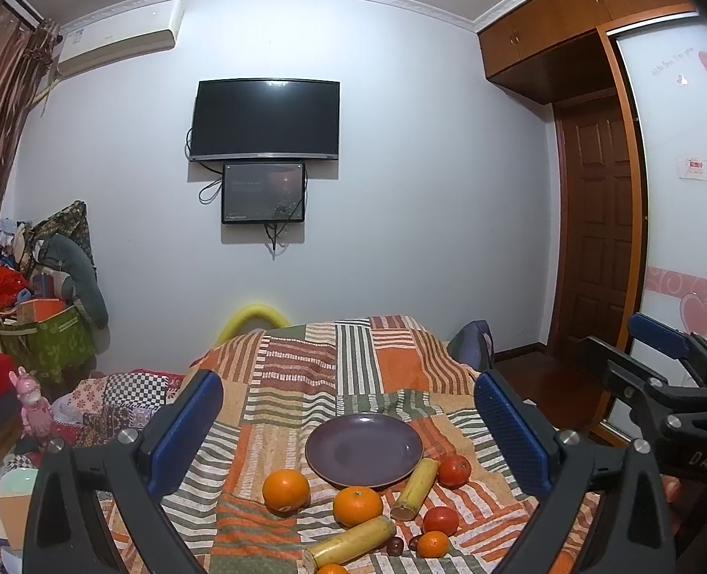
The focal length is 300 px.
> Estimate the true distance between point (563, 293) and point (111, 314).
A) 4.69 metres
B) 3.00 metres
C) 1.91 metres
B
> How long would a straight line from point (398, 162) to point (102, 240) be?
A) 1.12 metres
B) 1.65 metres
B
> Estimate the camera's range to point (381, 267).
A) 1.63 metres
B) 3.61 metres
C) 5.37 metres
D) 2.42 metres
A
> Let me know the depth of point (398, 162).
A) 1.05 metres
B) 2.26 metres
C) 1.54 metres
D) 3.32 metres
C
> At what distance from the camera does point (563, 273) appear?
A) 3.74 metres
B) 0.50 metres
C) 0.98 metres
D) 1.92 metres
D
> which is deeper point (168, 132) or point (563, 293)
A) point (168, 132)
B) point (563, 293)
B
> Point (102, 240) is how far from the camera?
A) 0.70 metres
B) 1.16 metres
B
